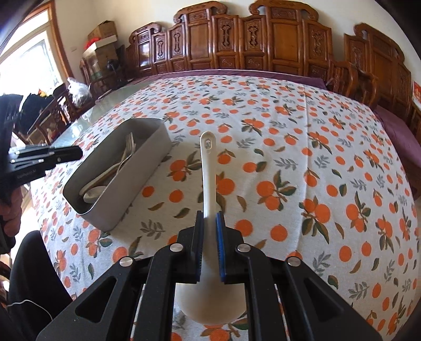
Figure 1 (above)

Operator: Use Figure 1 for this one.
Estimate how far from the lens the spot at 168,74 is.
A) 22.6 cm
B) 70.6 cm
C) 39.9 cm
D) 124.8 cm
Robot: D
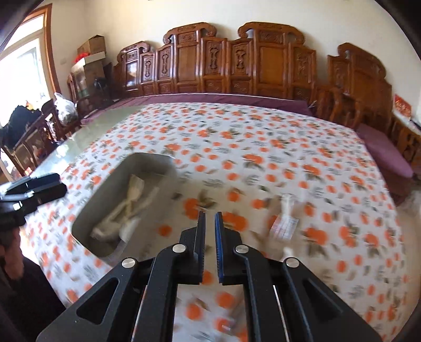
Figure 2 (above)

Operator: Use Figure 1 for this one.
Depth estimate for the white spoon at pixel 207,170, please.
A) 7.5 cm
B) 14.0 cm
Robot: B
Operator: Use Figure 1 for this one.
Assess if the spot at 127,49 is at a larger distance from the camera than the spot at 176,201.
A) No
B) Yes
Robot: B
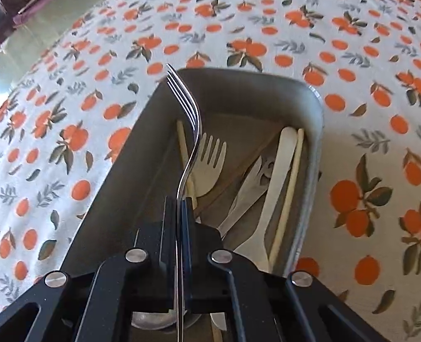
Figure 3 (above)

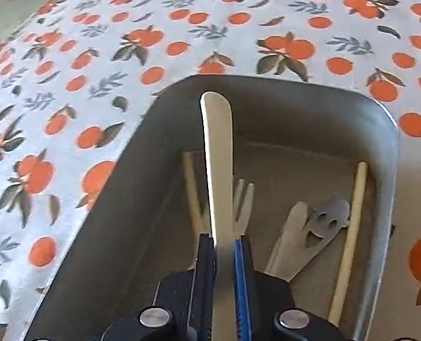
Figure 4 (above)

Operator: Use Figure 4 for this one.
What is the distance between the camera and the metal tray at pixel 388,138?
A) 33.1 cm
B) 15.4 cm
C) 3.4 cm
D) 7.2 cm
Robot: B
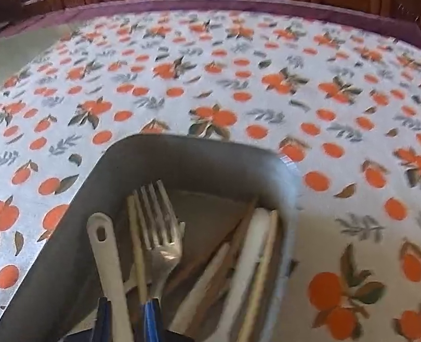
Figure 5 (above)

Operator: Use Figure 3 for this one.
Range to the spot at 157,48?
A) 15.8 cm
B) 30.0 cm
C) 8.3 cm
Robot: B
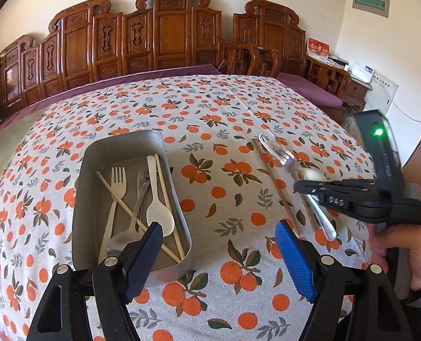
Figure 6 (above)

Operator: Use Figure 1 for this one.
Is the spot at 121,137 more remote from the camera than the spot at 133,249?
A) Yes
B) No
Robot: A
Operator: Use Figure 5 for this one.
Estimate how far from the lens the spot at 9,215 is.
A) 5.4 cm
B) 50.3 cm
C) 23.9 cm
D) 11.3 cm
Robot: C
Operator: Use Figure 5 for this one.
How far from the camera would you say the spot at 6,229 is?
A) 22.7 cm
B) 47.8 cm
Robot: A
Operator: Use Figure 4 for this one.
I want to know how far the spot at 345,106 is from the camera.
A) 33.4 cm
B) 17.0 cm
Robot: B
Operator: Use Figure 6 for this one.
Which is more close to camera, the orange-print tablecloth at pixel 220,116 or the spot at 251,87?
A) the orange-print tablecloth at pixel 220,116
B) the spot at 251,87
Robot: A
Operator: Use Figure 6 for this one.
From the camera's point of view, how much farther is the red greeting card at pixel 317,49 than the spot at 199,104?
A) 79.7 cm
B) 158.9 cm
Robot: A
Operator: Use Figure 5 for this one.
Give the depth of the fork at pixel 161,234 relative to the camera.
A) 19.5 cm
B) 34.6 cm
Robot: A
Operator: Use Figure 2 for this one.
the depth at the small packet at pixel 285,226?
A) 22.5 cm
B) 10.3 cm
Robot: A
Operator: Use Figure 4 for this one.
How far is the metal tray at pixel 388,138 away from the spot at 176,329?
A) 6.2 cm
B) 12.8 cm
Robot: B
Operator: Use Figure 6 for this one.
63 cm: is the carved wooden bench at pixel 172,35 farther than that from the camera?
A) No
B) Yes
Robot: B
